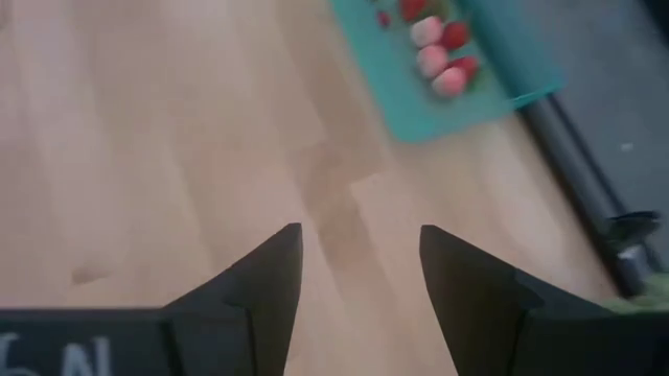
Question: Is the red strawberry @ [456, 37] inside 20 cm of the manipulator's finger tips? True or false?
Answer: false

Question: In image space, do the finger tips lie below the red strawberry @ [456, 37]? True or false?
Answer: true

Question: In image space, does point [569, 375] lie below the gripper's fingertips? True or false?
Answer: true

